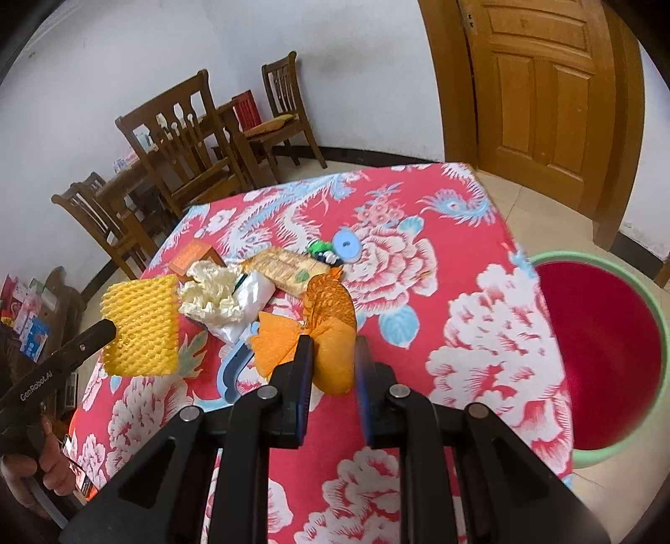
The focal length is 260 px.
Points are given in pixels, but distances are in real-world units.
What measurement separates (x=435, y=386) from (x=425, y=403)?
0.341ft

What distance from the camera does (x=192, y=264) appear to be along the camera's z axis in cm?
22.2

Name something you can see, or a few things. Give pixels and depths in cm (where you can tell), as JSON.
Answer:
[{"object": "snack packet", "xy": [289, 268], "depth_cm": 24.2}, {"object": "blue ring", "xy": [346, 245]}, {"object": "crumpled orange wrapper", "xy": [331, 331], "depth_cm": 12.4}, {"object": "green-and-black wrapper", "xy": [323, 249], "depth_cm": 25.8}, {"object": "small orange box", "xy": [191, 257], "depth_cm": 23.1}, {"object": "blue plastic hook", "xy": [233, 373], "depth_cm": 20.0}]

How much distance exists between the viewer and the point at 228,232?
0.380m

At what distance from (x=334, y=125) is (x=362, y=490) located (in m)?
1.862

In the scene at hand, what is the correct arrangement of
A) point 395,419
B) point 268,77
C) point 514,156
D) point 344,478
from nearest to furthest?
1. point 395,419
2. point 344,478
3. point 514,156
4. point 268,77

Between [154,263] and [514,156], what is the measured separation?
158.8cm

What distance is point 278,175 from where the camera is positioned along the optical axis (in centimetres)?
157.5

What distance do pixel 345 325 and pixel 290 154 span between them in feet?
7.187

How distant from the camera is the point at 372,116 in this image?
1.313 meters

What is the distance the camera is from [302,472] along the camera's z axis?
0.138m

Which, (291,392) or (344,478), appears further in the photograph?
(344,478)

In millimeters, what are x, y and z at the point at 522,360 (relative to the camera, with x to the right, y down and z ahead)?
(140, 61, 145)

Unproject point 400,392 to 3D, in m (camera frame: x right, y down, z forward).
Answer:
(0.022, 0.037, 0.075)

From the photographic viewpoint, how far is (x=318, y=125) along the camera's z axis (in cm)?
165.5

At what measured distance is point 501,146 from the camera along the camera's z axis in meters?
1.056

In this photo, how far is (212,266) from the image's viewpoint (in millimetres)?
215
